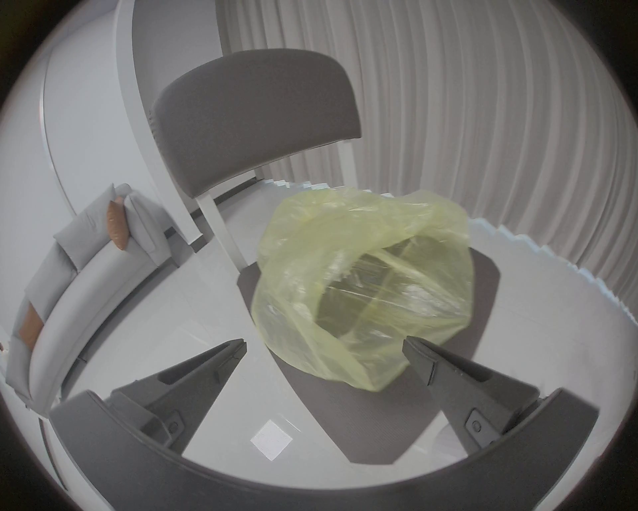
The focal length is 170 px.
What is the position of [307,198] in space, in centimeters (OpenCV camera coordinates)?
(-2.0, -10.2, 29.3)

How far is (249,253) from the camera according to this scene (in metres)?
1.081

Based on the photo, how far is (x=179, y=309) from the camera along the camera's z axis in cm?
81.1

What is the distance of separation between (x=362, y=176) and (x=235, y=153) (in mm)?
1365

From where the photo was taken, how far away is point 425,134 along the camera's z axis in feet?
2.781

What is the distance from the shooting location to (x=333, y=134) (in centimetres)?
29.4

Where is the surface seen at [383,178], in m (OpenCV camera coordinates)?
(0.519, -0.636, 1.264)

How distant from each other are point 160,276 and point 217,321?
33.21 inches

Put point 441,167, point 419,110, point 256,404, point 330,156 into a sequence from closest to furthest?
point 256,404
point 419,110
point 441,167
point 330,156

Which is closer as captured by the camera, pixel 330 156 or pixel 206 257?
pixel 206 257

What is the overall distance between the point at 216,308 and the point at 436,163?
5.308 ft

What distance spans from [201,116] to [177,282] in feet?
3.994

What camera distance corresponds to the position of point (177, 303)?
845 mm

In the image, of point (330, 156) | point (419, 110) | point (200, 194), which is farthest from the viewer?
point (330, 156)

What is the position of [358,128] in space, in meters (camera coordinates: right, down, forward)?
(0.086, -0.286, 0.323)

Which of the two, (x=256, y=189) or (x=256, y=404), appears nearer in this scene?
(x=256, y=404)

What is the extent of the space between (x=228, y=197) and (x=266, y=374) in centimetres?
207.2

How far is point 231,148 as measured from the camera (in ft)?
0.689

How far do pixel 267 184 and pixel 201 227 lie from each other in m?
1.023

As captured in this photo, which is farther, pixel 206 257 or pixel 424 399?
pixel 206 257

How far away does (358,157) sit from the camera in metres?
1.253

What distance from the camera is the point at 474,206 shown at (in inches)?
36.28

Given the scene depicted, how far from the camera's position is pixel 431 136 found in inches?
32.89
